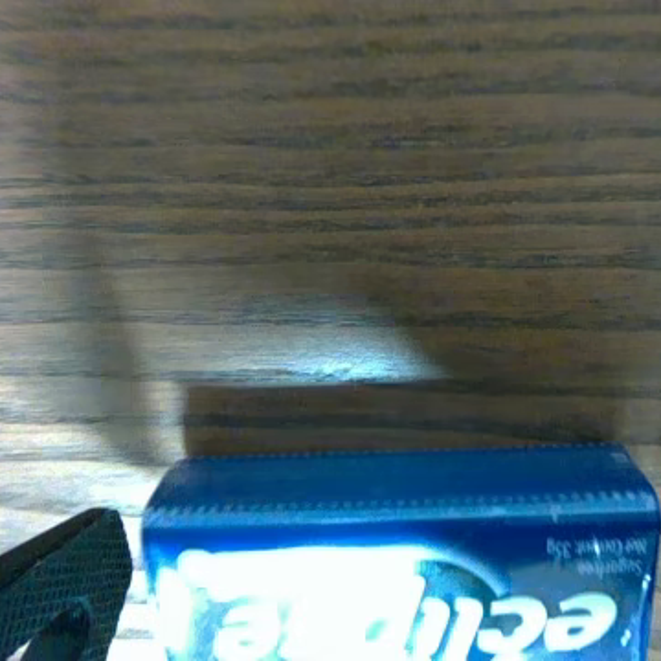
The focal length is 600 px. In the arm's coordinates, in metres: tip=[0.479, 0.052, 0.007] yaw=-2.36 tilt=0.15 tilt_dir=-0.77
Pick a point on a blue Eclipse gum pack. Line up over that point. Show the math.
Blue Eclipse gum pack: at (450, 553)
Spot straight below the gripper: (393, 542)
Error right in the picture ≈ 0.008 m
Error up in the picture ≈ 0.003 m
Picture right, in the arm's axes = (cos(yaw), sin(yaw)) = (cos(-2.36), sin(-2.36)) = (-0.710, -0.704)
Picture up, in the arm's axes = (-sin(yaw), cos(yaw)) = (0.704, -0.710)
Move = error right × picture right + error up × picture up = 0.008 × (-0.710, -0.704) + 0.003 × (0.704, -0.710) = (-0.004, -0.008) m
New position = tip + move = (0.479, 0.052) + (-0.004, -0.008) = (0.475, 0.044) m
Length of the move = √((-0.004)² + (-0.008)²) = 0.009 m
Lined up before moving (within 0.02 m)? 0.009 < 0.02, so yes
